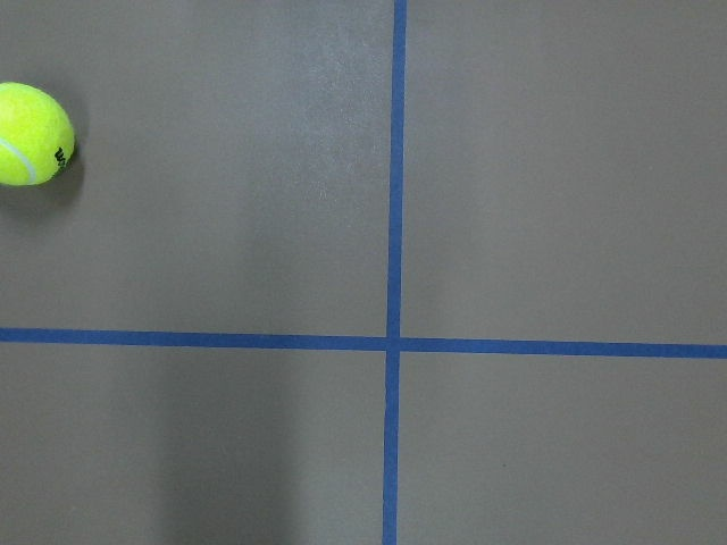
Q: From where the camera sits, does the surface at 460,521 lie nearer than the surface at 723,90? Return JSON.
A: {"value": true}
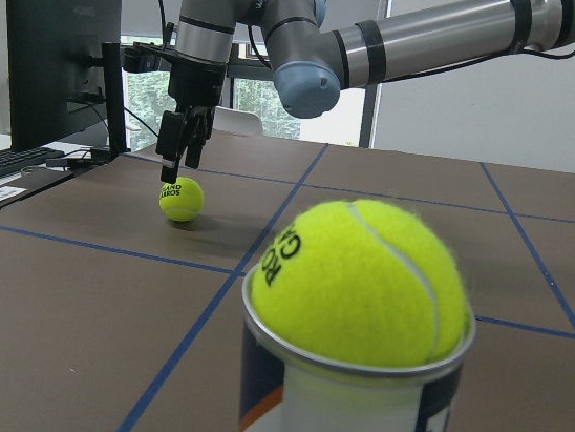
Q: From where the camera sits, does the surface at 449,225 lie nearer than the surface at 139,59? Return JSON.
A: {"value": false}
